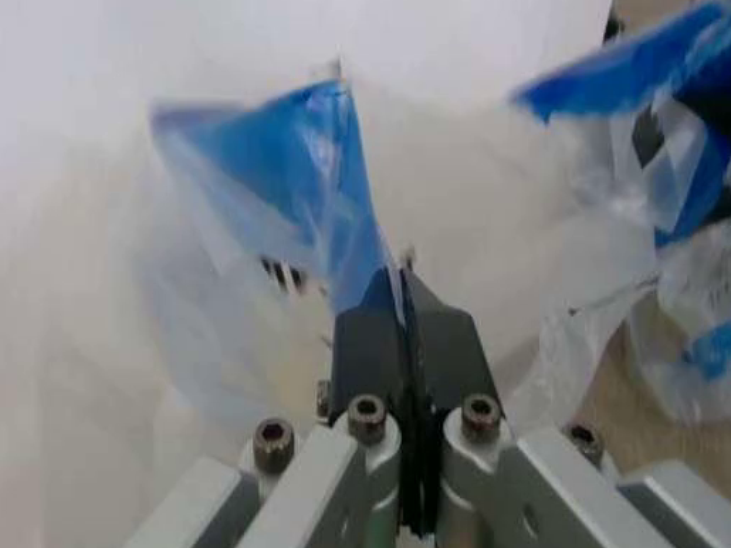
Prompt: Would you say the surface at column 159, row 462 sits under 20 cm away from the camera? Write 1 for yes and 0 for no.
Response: 0

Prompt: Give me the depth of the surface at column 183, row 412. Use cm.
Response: about 45.3 cm

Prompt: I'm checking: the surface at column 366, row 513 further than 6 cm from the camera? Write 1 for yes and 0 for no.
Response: 1

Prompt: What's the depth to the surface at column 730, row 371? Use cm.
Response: about 68.0 cm

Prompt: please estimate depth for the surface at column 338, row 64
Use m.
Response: about 0.406 m

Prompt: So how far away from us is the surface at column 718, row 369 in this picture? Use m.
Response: about 0.691 m

